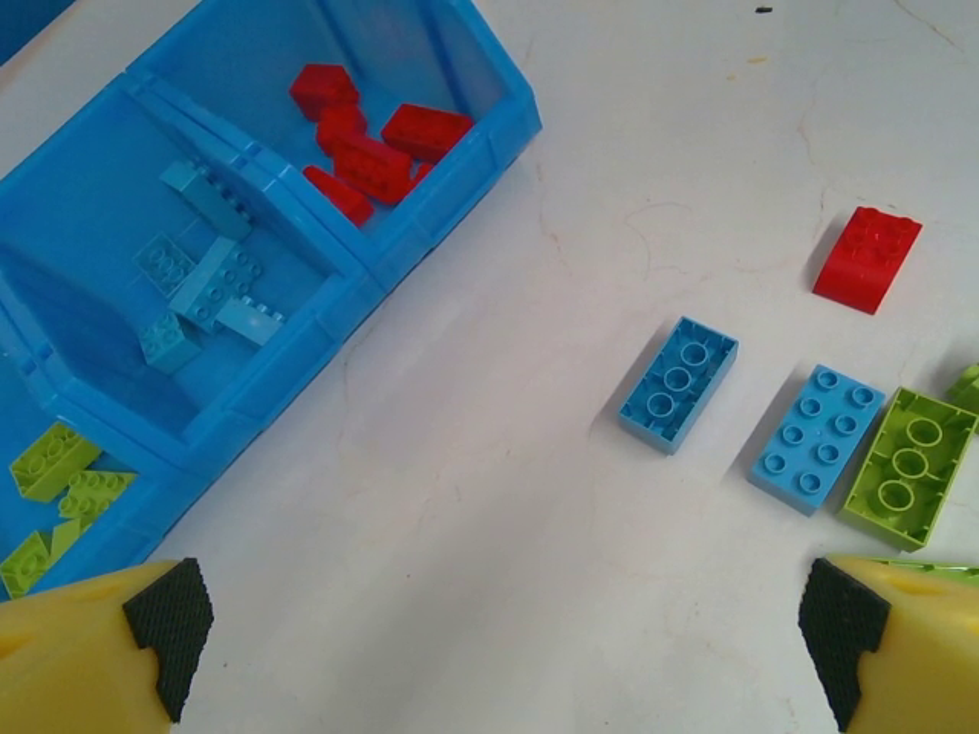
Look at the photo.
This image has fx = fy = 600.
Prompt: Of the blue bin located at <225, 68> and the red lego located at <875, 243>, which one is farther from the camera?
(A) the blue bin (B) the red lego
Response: A

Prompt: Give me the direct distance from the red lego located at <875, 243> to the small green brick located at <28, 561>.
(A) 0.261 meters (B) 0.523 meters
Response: B

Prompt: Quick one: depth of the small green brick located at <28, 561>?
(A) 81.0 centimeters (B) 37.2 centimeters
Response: B

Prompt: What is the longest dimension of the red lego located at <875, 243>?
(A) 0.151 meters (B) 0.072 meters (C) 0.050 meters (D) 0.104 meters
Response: C

